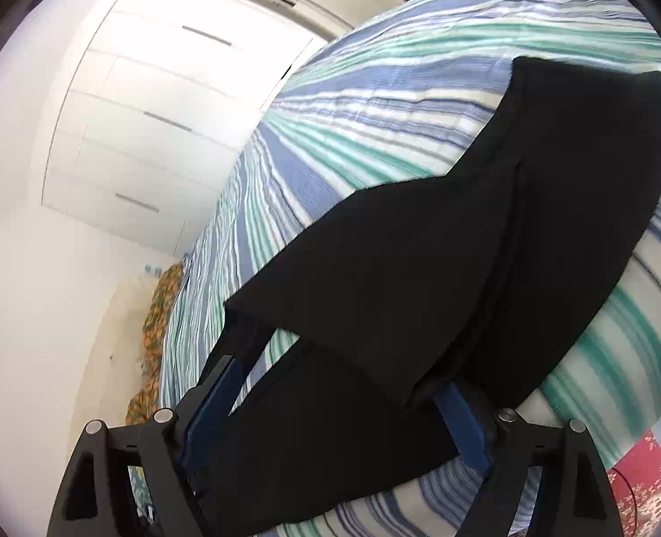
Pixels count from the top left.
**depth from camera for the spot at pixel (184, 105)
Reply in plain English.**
I'd estimate 172.9 cm.

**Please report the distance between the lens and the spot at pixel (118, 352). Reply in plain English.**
109.9 cm or so.

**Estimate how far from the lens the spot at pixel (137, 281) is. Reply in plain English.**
Around 161.5 cm.

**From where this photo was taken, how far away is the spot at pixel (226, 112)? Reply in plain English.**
Estimated at 189.7 cm.

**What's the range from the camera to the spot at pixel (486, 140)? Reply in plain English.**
Roughly 14.2 cm from the viewpoint.

